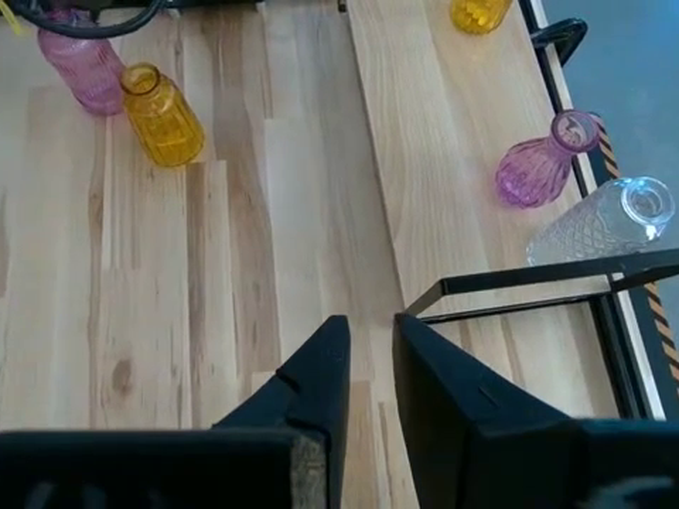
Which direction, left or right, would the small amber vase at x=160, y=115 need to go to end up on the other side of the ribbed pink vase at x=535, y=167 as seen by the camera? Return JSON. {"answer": "right"}
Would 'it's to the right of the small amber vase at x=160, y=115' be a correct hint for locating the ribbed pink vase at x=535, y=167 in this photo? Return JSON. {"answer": "yes"}
